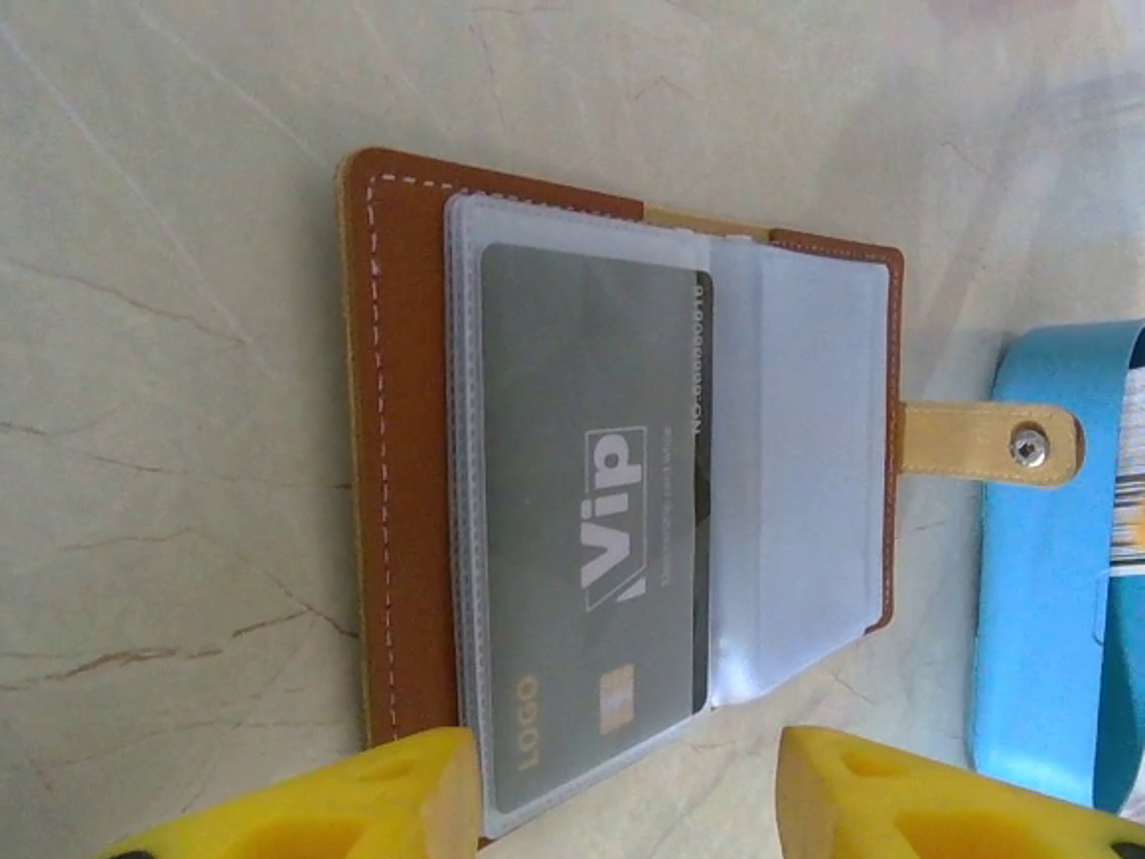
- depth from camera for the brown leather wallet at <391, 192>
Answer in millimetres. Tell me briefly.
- Approximately 99 millimetres.
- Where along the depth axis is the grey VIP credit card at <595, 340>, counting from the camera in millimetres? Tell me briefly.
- 124 millimetres from the camera.
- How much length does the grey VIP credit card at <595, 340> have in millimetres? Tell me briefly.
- Approximately 85 millimetres.
